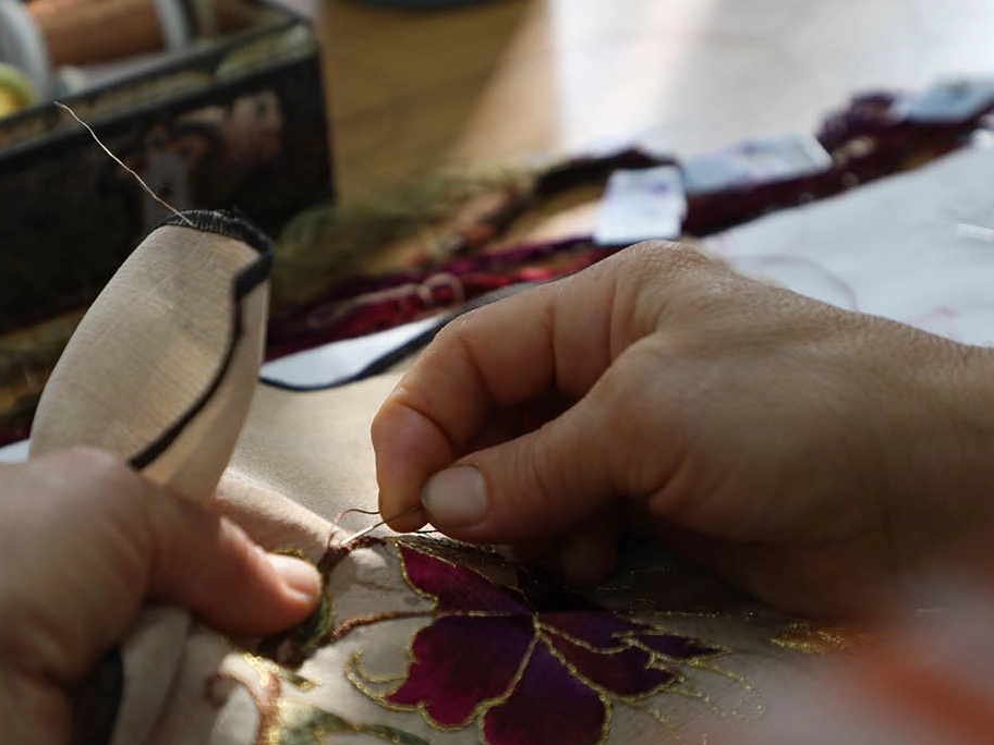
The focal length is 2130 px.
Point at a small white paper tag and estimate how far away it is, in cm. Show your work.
Location: (755, 165)
Endpoints: (682, 176), (829, 153)
Size in the image = √((829 − 682)² + (176 − 153)²) = 149 px
True size ≈ 4.7 cm
Distance = focal length × true size / size in the image = 2130 × 4.7 / 149 = 67.2 cm
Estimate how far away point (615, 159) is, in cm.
68.5
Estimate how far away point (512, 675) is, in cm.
39.7
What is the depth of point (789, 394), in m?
0.407
